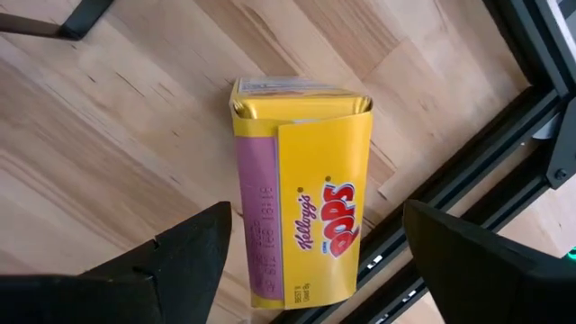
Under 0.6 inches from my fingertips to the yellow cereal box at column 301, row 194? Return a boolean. False
